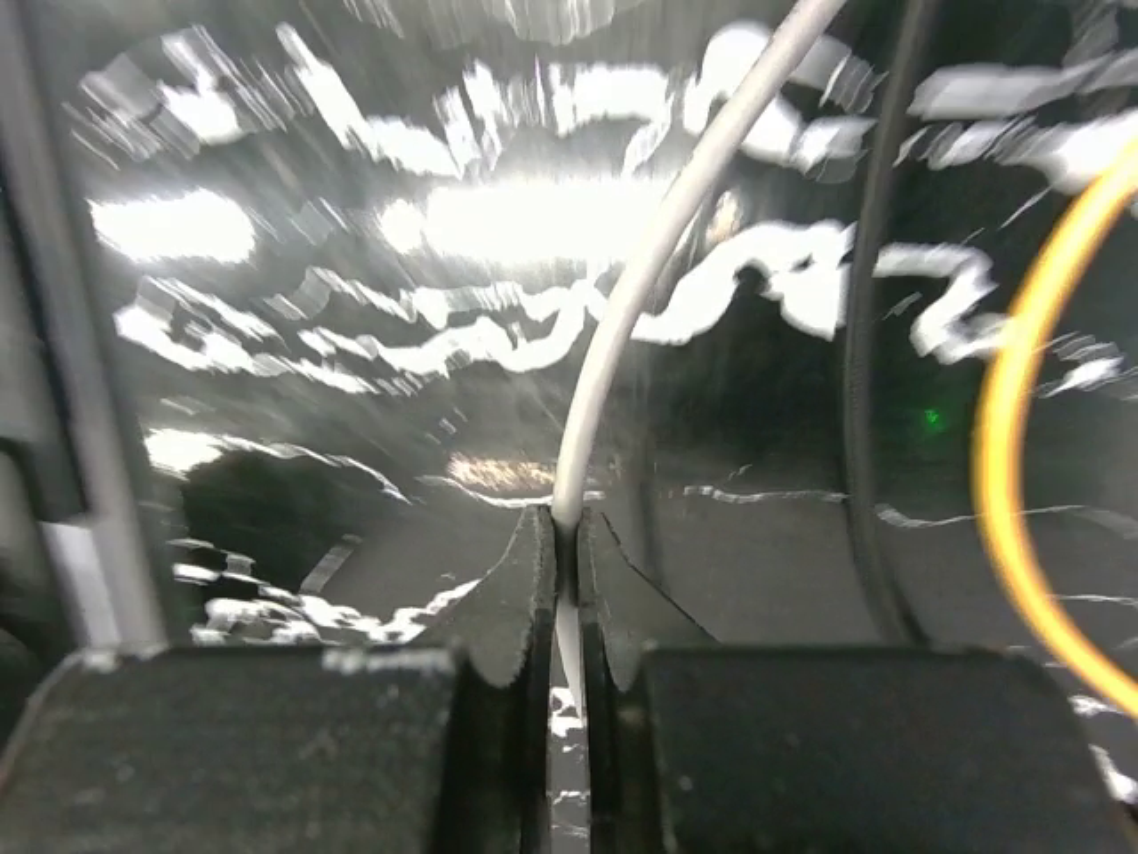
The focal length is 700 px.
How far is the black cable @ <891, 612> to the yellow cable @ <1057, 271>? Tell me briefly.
The Euclidean distance from the black cable @ <891, 612> to the yellow cable @ <1057, 271> measures 3.5 inches.
